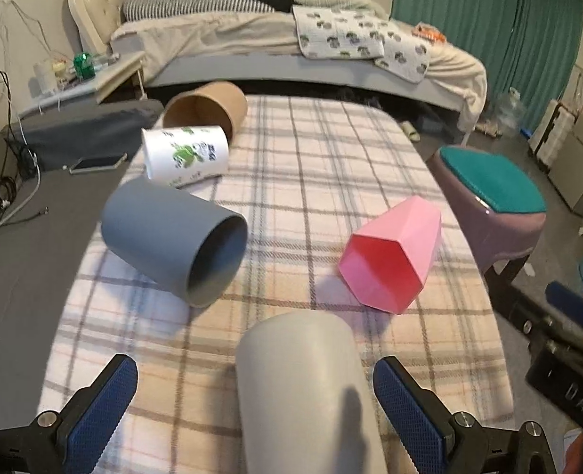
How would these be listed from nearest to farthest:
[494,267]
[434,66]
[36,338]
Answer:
[36,338] < [494,267] < [434,66]

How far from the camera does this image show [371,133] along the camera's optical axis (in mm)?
416

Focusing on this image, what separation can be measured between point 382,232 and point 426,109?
2.04 m

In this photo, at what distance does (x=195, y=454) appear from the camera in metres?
0.13

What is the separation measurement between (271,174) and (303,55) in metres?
1.16

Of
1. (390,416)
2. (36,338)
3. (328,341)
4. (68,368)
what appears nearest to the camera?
(390,416)

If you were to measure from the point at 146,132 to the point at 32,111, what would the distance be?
96.5 cm

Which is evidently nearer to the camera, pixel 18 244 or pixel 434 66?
pixel 18 244

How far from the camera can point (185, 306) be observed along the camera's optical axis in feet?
0.67

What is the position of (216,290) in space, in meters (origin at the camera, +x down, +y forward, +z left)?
(0.040, 0.214, 0.057)

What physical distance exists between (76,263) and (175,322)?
0.41 meters

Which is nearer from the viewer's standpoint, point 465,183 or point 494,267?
point 465,183

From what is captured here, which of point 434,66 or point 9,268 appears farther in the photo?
point 434,66

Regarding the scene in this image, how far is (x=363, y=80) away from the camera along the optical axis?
4.146ft

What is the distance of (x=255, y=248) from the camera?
247 millimetres

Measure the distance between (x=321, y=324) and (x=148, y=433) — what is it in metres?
0.13

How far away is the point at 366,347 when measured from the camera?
19.7 cm

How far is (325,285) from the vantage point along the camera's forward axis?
0.23 m

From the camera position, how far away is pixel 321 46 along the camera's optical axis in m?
1.13

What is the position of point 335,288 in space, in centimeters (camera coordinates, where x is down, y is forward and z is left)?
(4.0, 22.8, -3.6)

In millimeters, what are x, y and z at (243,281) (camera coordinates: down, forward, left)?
(35, 223, 37)

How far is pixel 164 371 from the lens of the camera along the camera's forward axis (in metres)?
0.17

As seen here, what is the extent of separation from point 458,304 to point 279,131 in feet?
1.01
